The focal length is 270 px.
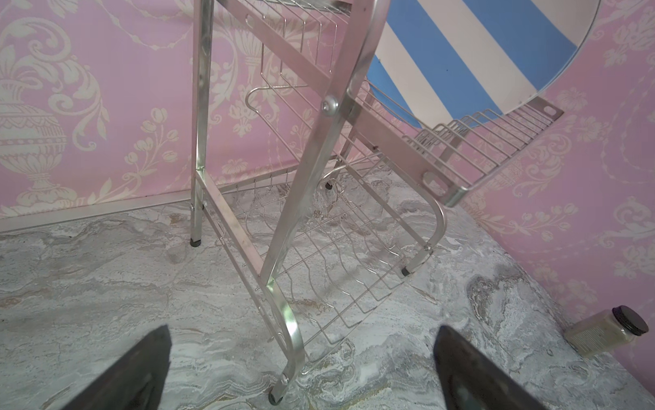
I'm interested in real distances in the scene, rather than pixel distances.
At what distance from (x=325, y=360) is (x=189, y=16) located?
449mm

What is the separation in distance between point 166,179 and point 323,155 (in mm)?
403

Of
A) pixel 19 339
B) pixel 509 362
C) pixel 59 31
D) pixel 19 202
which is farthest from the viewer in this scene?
pixel 509 362

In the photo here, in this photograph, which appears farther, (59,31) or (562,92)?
(562,92)

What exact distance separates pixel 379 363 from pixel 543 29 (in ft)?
1.328

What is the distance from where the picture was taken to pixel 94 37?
10.51 inches

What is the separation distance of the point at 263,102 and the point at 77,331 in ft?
1.249

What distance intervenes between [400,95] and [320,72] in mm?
191

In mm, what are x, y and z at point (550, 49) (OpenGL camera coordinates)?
(188, 124, -243)

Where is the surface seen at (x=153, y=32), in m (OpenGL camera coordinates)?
(-0.209, 0.193, -0.294)

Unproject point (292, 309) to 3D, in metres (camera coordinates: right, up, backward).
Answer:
(-0.053, -0.143, -0.411)

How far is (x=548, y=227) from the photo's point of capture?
0.697 meters

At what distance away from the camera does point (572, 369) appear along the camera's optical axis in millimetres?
542

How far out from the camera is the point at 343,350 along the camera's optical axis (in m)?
0.403

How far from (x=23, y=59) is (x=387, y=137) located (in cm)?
38.2

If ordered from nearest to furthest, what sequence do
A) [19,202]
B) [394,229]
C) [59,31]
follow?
[59,31]
[19,202]
[394,229]

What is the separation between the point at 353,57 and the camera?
0.401ft

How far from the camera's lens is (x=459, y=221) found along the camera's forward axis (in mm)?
726

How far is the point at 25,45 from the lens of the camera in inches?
9.48

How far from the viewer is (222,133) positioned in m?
0.449

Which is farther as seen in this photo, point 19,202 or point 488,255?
point 488,255

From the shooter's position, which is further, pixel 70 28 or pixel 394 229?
pixel 394 229

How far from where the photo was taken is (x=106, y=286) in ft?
1.085
